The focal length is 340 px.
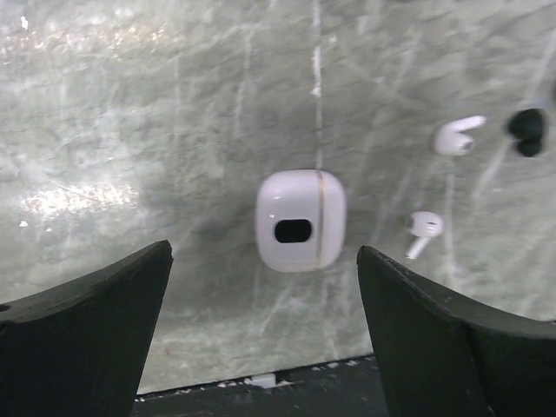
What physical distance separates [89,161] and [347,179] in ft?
0.428

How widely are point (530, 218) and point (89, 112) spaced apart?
0.261 metres

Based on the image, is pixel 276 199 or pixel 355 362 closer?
pixel 276 199

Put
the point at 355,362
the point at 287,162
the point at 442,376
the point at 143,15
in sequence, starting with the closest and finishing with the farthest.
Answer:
the point at 442,376, the point at 143,15, the point at 287,162, the point at 355,362

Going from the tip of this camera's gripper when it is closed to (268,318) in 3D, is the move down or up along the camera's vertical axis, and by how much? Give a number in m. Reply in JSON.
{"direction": "down", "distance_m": 0.048}

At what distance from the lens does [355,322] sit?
0.219m

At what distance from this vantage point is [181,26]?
150 millimetres

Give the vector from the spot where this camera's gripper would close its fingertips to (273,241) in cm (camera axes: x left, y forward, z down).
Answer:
(-0.4, 1.7, -0.3)

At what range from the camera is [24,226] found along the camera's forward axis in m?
0.165

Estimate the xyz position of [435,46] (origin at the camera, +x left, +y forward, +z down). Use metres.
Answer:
(-0.081, 0.172, -0.084)

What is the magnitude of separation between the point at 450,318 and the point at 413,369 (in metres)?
0.023

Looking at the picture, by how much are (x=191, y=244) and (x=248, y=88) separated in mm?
86

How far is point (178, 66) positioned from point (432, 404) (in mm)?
157

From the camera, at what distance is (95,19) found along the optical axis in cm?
14.3

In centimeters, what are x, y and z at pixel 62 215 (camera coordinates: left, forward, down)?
(10.6, 16.7, 0.3)

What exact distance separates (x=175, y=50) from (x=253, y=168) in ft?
0.212

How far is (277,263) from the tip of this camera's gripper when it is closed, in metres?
0.026

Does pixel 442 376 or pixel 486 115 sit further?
pixel 486 115

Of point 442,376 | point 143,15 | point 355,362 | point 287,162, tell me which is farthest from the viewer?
point 355,362

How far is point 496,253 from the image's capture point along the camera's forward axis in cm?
22.1

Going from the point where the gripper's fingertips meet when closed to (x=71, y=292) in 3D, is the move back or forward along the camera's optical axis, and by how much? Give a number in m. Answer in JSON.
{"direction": "back", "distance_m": 0.060}

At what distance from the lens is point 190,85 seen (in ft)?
0.518

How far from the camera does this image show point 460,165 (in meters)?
0.196

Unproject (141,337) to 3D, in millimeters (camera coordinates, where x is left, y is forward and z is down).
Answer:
(48, 121, 45)

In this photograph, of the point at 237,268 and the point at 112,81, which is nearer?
the point at 112,81

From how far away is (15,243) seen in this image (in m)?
0.167

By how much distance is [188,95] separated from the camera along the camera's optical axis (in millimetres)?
159
